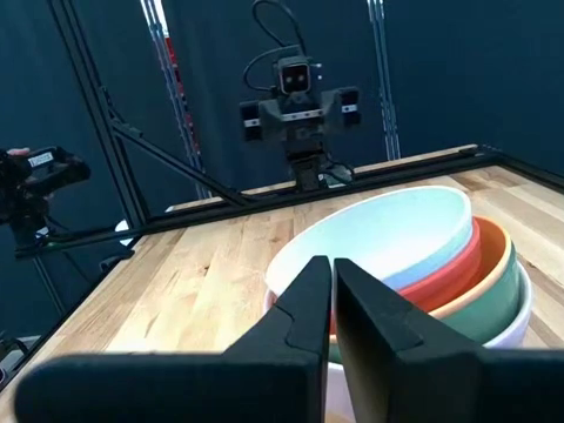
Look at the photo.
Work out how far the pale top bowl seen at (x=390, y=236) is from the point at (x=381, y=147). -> About 1.466m.
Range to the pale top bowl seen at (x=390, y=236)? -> About 0.293m.
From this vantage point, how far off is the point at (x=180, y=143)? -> About 1.819m.
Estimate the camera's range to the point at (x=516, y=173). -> About 0.646m.
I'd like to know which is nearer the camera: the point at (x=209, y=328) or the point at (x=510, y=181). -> The point at (x=209, y=328).
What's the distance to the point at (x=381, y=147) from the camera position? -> About 1.682m.
